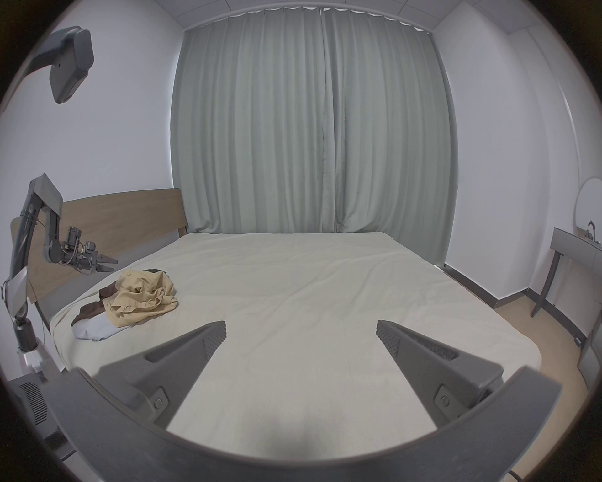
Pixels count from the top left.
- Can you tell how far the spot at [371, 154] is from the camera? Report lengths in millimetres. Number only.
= 1213
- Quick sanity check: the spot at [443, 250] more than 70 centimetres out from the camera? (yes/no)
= Yes
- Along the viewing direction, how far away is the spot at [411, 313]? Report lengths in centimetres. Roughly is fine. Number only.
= 45
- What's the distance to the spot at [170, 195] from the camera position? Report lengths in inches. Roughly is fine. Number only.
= 48
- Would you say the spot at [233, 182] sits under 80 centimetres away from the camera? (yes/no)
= No
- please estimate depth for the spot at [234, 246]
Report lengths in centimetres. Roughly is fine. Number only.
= 113
